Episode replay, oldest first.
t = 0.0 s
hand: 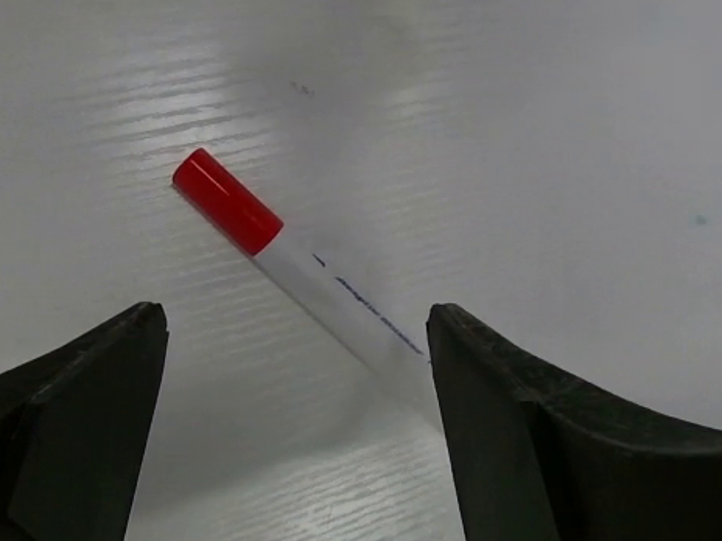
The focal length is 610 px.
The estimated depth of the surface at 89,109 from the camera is 151 millimeters.
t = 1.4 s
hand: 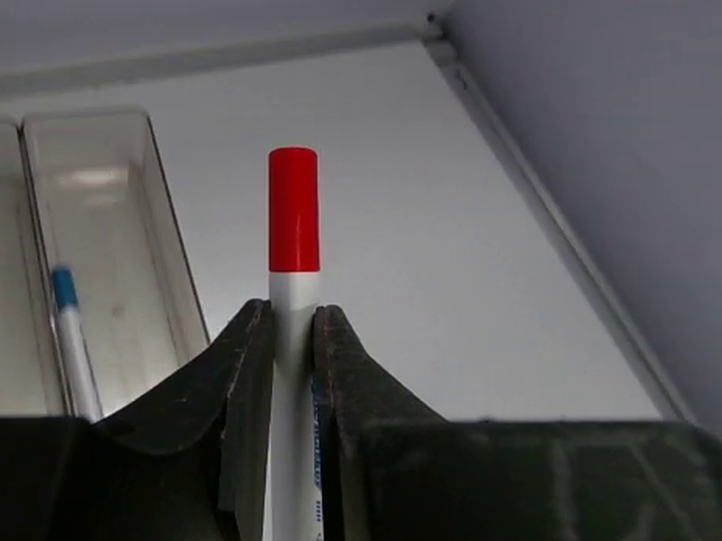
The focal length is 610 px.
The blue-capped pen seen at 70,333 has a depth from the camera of 353 millimeters.
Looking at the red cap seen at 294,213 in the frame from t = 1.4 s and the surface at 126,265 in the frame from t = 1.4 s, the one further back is the surface at 126,265 in the frame from t = 1.4 s.
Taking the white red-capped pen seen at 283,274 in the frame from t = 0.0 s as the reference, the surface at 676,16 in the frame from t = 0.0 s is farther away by 42 millimeters.
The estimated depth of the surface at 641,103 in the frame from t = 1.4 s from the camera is 516 millimeters.
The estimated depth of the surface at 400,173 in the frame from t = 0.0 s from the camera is 177 millimeters.
